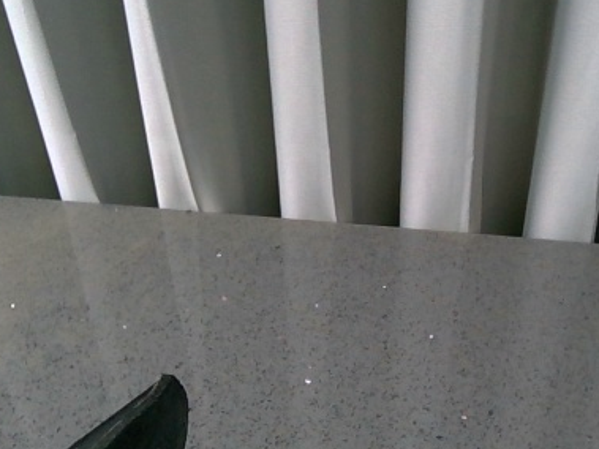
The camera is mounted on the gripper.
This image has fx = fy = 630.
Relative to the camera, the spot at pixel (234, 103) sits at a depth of 26.4 inches.
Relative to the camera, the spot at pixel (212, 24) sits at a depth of 24.5 inches.
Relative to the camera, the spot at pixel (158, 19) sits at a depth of 23.2 inches.
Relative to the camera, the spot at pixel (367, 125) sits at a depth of 25.4 inches.
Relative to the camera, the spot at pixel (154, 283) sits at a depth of 23.4 inches.
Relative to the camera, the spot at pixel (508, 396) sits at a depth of 17.0 inches.
